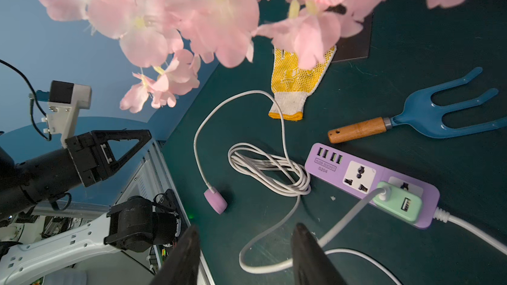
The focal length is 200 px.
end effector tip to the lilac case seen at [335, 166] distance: 254 millimeters
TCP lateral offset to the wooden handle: right 194 millimeters
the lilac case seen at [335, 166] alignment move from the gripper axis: right 139 millimeters, down 104 millimeters
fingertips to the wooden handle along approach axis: 211 millimeters
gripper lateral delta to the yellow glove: right 110 millimeters
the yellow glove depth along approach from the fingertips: 366 millimeters
